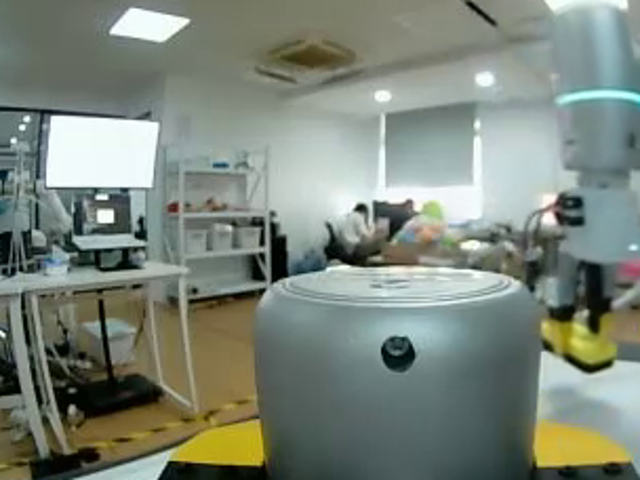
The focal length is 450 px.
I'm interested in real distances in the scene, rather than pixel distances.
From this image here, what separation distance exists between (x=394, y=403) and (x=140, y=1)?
12.344 ft

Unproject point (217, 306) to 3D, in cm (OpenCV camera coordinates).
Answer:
(-111.9, 70.9, 472.3)

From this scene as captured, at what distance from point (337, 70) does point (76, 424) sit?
14.232 ft

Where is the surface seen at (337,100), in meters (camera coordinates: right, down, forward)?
(0.191, -1.794, 5.550)

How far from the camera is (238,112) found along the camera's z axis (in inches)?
208.95

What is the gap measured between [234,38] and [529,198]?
12.062 ft

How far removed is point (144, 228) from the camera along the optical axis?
5564 millimetres

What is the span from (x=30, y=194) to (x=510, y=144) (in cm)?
487.2

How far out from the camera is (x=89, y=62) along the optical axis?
13.466 feet

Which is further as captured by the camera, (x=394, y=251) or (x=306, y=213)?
(x=306, y=213)

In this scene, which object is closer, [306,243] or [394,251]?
[394,251]

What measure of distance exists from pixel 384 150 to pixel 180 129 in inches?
107.74

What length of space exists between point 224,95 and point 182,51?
111.3 cm

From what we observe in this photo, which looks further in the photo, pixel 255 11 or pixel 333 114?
pixel 333 114

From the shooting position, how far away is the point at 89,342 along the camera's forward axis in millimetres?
2675

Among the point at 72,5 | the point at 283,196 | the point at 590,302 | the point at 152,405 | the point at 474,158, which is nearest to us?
the point at 590,302

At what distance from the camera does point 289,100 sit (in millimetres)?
5699

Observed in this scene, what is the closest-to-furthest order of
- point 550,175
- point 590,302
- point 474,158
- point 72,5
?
point 590,302
point 72,5
point 550,175
point 474,158

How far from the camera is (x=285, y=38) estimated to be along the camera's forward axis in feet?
12.822

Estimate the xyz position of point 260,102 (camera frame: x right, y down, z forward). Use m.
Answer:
(-0.806, -1.732, 5.475)

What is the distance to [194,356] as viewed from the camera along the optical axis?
304.3cm

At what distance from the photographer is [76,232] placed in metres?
2.062

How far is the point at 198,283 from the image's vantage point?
192.38 inches
